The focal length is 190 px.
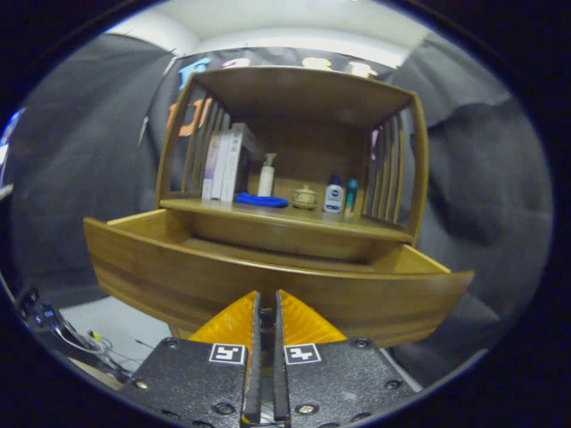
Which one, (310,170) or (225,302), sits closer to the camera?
(225,302)

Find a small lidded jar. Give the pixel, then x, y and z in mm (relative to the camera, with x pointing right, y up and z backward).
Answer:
[305,197], at (63, 59, -598)

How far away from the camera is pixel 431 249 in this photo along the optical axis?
0.726 m

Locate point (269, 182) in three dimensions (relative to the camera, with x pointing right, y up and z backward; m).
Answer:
(-0.051, 0.121, -0.627)

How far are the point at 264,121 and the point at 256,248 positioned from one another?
53.1 cm

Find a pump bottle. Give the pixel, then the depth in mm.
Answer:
(267,175), 622 mm

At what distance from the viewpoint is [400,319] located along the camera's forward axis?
0.475 ft

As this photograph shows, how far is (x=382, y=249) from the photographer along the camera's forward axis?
395 millimetres

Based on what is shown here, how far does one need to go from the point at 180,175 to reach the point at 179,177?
0.59 inches

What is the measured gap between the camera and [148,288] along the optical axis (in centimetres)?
15.0

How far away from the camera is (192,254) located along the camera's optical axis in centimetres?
14.4

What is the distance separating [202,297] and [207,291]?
11mm

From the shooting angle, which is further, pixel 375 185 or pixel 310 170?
pixel 310 170

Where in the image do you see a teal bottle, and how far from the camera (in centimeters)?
(351, 193), 64.6 centimeters

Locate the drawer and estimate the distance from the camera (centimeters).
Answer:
(267,285), 14.4 centimeters

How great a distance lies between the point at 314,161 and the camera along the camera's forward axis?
25.86 inches

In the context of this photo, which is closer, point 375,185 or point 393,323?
point 393,323

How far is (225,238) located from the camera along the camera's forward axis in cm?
47.2

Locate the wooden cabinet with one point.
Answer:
(416, 178)

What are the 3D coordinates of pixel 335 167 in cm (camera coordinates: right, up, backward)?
(18.2, 18.9, -65.5)

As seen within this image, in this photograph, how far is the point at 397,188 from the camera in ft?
1.356

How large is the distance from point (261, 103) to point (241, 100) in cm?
6.5
